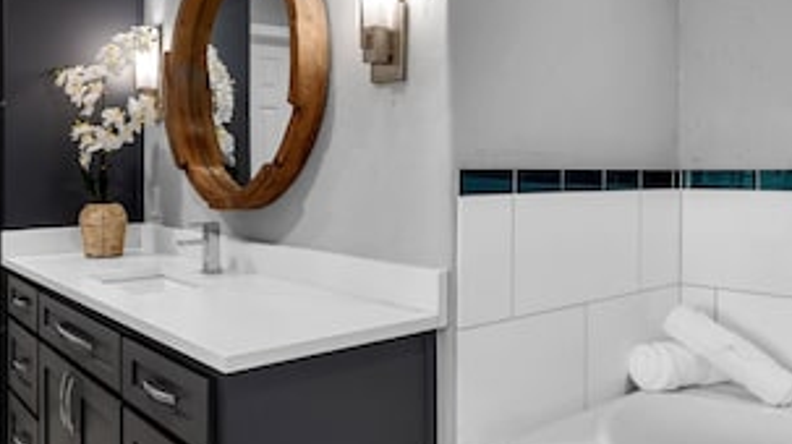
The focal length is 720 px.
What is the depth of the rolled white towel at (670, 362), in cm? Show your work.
Edge pixels: (628, 380), (717, 370)
Actual size ≈ 25.7 cm
Size in the image = sqrt((717 - 628)^2 + (380 - 370)^2) = 90 px
Depth = focal length * actual size / size in the image = 720 * 25.7 / 90 = 205.6 cm
